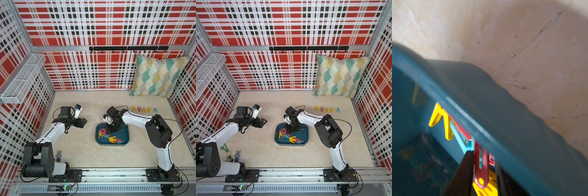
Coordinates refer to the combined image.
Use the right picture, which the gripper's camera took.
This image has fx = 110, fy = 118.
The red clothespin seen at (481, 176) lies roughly 12 millimeters from the fingertips.
